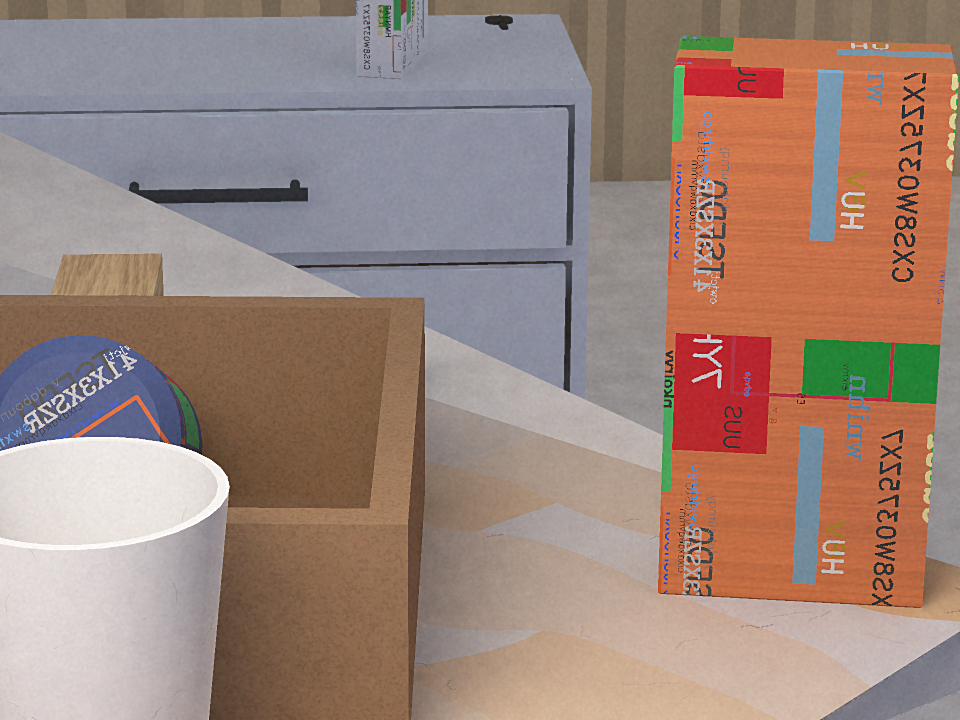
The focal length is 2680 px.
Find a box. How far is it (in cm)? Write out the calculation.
Position in the image: (804, 317)
Endpoints: (798, 600), (817, 40)
Size in pixels = √((817 - 798)² + (600 - 40)²) = 560 px
Actual size ≈ 18.5 cm
Distance from the camera = focal length × actual size / size in pixels = 2680 × 18.5 / 560 = 88.5 cm
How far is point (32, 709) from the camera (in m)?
0.693
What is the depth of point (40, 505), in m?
0.737
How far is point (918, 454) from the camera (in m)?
0.867
